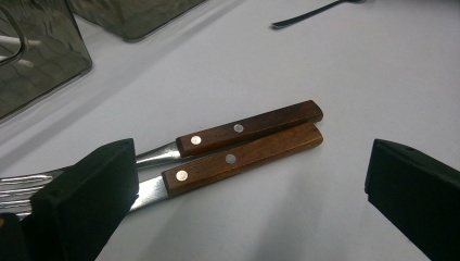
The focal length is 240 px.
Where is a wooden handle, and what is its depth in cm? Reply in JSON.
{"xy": [227, 163], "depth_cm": 13.0}
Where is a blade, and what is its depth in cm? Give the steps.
Position in the image: (152, 194)
Endpoints: (142, 183), (149, 203)
Apparent span = sqrt((149 - 142)**2 + (203 - 183)**2) = 21 px
True span ~ 1.1 cm
Depth = focal length * true span / apparent span = 240 * 1.1 / 21 = 12.6 cm
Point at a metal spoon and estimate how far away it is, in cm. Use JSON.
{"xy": [278, 25], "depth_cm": 23.9}
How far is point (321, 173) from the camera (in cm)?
14.5
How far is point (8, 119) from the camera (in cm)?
14.3
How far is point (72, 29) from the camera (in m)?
0.149
